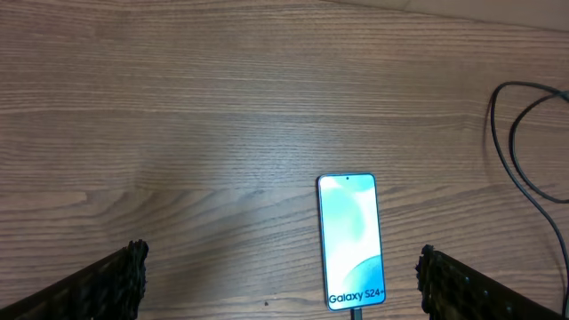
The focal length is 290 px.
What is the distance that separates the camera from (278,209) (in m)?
0.342

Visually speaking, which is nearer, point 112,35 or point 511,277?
point 112,35

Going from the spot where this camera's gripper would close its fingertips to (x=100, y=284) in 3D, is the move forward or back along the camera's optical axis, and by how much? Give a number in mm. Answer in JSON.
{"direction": "back", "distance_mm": 21}

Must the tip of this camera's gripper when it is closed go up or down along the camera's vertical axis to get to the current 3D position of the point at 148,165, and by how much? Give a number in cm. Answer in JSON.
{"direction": "up", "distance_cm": 2.8}

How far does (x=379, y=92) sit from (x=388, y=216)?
0.166 m

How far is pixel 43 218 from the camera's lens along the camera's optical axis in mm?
291

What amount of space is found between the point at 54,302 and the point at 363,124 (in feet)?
1.191

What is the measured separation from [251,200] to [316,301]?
14.1 centimetres

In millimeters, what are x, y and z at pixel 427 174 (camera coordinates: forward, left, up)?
(391, -193, -19)

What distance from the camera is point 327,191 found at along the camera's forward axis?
1.143 feet

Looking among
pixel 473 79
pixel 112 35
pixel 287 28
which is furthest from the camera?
pixel 473 79

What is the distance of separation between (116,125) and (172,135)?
6.0cm

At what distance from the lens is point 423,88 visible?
1.341ft

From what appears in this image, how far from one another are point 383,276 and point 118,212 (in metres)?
0.312

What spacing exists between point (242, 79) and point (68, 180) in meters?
0.219

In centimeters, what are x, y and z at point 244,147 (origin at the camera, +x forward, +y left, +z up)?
(34.4, 4.8, 1.6)

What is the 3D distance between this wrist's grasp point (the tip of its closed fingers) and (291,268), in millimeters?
258

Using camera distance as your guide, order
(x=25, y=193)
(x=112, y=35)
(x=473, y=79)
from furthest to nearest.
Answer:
1. (x=473, y=79)
2. (x=112, y=35)
3. (x=25, y=193)

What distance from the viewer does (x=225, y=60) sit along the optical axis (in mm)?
353

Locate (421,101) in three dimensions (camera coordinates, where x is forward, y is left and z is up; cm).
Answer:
(40.5, -19.2, 8.3)

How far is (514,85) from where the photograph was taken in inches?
17.53

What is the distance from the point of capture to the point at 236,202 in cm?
33.3

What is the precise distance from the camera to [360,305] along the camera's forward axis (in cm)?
33.9

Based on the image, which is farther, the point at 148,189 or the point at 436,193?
the point at 436,193

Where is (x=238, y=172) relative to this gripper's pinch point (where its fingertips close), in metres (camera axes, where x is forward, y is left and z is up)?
(0.243, 0.054, 0.019)

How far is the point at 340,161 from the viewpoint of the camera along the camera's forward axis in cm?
36.7

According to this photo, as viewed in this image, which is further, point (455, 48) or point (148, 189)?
point (455, 48)
